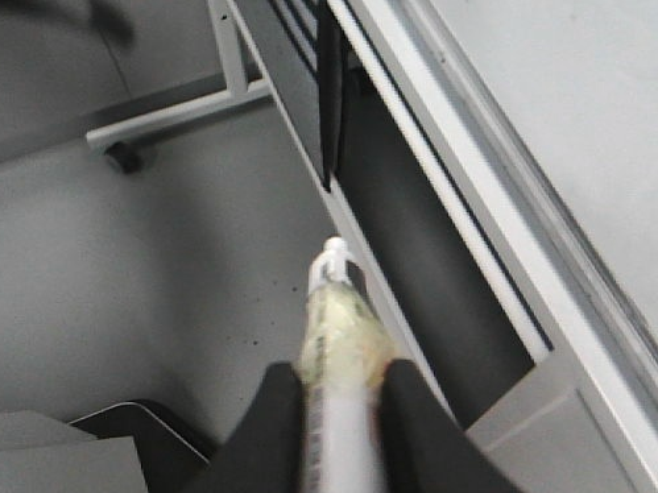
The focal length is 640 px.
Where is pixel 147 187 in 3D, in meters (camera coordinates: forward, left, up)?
(1.271, 0.354, 0.115)

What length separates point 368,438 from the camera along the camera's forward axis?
3.66 inches

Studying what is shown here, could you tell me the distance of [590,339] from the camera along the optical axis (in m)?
0.292

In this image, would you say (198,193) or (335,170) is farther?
(198,193)

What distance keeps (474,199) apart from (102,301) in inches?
37.60

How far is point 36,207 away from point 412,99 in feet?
3.490

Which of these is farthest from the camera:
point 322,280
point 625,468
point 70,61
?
point 70,61

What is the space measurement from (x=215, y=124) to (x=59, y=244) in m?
0.382

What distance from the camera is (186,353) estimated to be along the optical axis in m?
1.108

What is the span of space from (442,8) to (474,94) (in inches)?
1.77

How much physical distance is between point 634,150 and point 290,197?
1.065 metres

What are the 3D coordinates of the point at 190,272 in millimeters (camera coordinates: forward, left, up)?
(1187, 252, -47)

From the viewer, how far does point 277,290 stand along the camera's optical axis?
1.170 meters

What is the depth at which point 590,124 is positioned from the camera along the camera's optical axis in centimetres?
23.0

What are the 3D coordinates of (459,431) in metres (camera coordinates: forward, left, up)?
(0.088, -0.018, -0.025)

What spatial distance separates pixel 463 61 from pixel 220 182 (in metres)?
1.011

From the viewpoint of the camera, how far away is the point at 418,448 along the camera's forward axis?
0.084 m

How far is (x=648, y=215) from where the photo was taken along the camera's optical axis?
0.218 metres

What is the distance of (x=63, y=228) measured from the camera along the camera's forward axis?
1.229m

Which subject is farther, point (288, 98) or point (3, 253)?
point (3, 253)

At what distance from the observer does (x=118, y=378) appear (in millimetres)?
1084

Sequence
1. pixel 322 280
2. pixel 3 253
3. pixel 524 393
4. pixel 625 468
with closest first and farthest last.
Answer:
1. pixel 322 280
2. pixel 625 468
3. pixel 524 393
4. pixel 3 253

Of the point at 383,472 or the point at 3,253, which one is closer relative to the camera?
the point at 383,472
